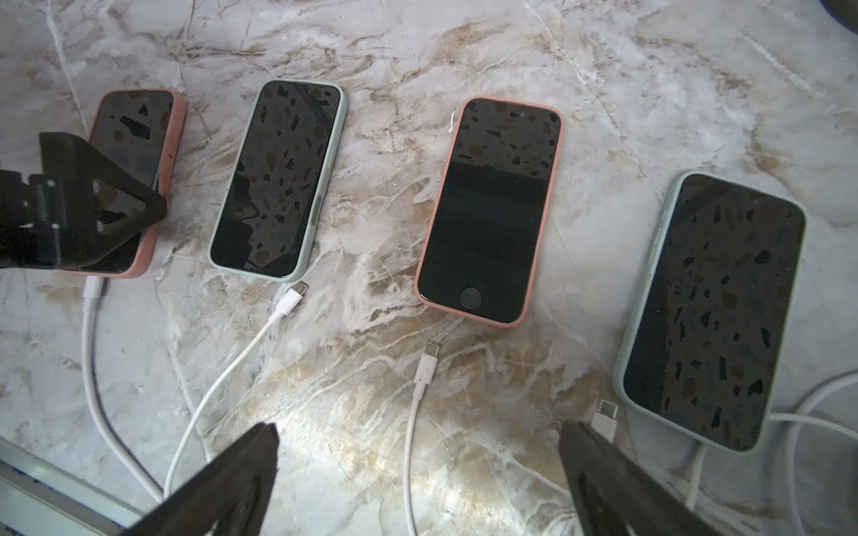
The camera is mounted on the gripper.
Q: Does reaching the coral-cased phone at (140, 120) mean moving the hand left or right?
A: I'd say left.
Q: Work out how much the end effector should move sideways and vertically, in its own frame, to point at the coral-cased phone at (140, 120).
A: It's 23.5 centimetres left and 7.8 centimetres up.
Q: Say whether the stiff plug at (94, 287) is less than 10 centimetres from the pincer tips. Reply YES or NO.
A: NO
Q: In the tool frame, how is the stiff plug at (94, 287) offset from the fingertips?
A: It's 25.0 centimetres left, 2.6 centimetres down and 13.1 centimetres forward.
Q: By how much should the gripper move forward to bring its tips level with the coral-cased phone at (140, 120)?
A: About 20.6 centimetres, forward only.
